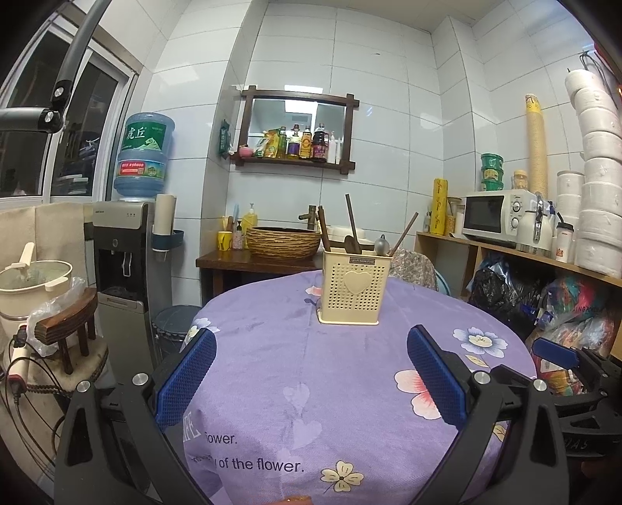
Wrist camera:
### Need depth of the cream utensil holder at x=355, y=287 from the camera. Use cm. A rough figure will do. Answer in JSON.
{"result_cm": 48}

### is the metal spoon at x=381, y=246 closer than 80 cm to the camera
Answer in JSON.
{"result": true}

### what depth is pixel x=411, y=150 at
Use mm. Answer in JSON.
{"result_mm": 1441}

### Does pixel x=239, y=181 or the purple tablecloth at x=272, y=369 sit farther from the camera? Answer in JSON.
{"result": "pixel x=239, y=181"}

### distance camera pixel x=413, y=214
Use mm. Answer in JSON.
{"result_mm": 1527}

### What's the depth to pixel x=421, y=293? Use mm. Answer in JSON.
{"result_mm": 727}

